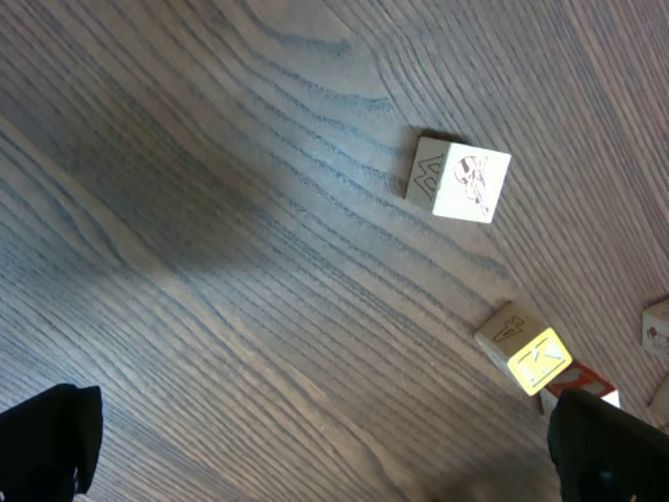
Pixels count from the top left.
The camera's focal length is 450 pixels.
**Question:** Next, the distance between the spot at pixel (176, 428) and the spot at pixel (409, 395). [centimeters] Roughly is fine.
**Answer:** 13 cm

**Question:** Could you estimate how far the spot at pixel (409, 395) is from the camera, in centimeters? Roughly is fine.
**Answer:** 26 cm

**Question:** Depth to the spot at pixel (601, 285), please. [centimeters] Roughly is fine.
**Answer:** 28 cm

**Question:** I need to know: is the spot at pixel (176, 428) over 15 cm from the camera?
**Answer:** yes

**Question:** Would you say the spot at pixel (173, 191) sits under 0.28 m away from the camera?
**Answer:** yes

